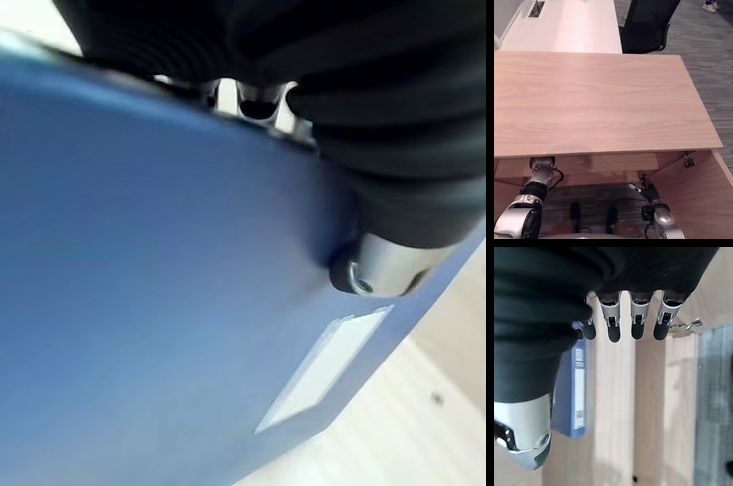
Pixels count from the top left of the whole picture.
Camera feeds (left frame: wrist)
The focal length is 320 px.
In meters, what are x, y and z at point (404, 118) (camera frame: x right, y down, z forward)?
(0.028, -0.022, 0.058)

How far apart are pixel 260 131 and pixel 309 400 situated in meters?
0.17

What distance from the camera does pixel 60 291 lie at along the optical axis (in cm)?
6.0

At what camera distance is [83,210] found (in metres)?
0.06

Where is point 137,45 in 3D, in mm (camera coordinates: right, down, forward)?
(-22, -42, 68)

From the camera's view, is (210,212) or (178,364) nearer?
(210,212)

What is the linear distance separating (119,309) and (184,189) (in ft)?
0.10

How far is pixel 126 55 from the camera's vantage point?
0.231ft

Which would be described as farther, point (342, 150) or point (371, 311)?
point (371, 311)

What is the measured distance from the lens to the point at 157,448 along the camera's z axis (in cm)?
12.0

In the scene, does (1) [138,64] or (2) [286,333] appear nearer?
(1) [138,64]

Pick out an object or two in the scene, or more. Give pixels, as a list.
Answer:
- folder (101, 305)
- white label (329, 369)

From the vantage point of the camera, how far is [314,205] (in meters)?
0.09

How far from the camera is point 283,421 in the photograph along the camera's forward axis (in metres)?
0.18

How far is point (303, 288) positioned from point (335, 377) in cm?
10.6

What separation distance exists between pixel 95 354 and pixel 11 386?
0.02 meters

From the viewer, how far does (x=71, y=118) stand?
0.155 ft

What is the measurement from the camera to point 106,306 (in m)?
0.07
